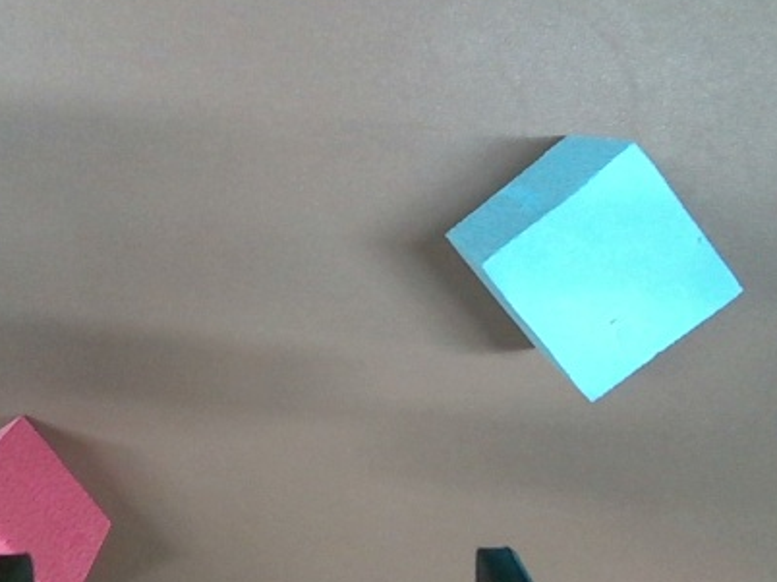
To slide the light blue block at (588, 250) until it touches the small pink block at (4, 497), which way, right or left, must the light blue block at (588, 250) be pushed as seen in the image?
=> Left.
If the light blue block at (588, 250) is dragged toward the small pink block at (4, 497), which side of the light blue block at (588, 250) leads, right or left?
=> Left.
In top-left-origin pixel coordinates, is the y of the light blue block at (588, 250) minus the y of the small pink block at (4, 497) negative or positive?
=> Negative.
